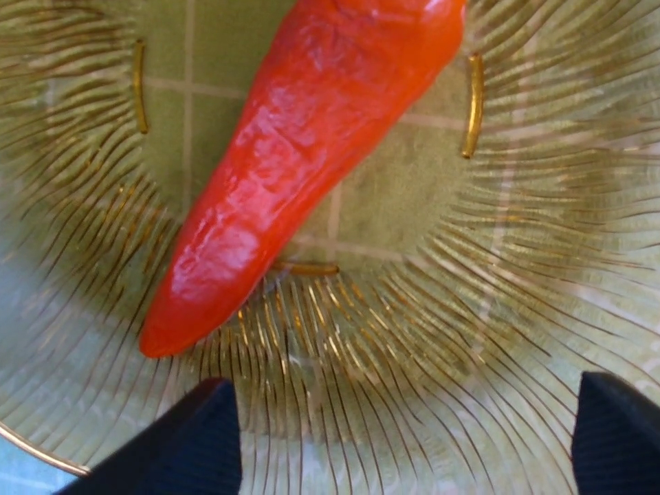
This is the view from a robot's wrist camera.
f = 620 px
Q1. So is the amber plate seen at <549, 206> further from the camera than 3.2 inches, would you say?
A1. Yes

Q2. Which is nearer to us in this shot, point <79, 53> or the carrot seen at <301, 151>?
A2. Going with the carrot seen at <301, 151>.

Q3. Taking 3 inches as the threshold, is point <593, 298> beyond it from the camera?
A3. Yes

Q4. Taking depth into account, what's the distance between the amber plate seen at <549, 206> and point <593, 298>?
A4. Roughly 1.0 inches.

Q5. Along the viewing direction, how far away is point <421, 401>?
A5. Roughly 7.2 inches.

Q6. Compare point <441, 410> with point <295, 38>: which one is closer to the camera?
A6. Point <295, 38>, it seems.

